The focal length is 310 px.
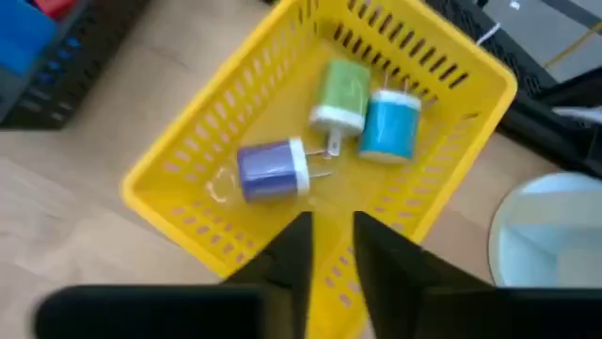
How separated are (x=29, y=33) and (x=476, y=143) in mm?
235

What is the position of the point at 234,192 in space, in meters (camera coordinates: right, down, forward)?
(-0.040, 0.013, 0.181)

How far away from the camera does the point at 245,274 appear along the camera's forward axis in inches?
2.46

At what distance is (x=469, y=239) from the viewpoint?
0.635 feet

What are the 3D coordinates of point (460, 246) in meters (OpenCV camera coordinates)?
(0.100, 0.048, 0.192)

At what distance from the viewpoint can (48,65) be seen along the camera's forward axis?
13.5cm

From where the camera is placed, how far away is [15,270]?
16.5 centimetres

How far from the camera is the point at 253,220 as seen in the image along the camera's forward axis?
0.179 metres

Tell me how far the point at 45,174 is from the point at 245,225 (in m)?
0.117

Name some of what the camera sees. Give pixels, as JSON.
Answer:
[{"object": "yellow basket", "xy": [188, 161]}]

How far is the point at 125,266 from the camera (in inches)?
6.73

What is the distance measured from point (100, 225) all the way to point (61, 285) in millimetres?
37

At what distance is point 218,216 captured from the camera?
0.173 m

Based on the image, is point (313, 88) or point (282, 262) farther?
point (313, 88)

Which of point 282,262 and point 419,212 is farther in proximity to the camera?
point 419,212

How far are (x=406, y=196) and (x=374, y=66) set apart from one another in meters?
0.083

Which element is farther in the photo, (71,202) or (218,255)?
(71,202)

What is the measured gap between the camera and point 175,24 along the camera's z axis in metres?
0.189
